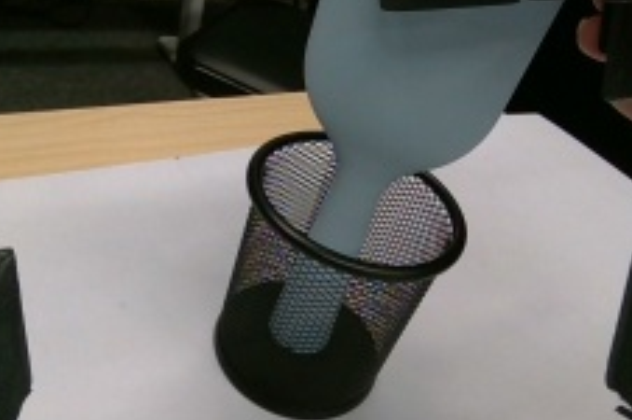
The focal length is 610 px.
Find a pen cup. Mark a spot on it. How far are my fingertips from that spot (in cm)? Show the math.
Where the fingertips would meet: pixel (333, 282), depth: about 11.2 cm
Pen cup: pixel (303, 385), depth: about 26.4 cm
Ahead = object depth - fingertip depth = 26.4 - 11.2 = 15.2 cm
Right of the fingertips: about 0.1 cm
Down from the fingertips: about 4.7 cm
Straight-line distance = sqrt(ahead^2 + right^2 + down^2) = sqrt(15.2^2 + 0.1^2 + 4.7^2) = 15.9 cm
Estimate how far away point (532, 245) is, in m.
0.427
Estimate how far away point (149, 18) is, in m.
2.019
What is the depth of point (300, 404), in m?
0.273
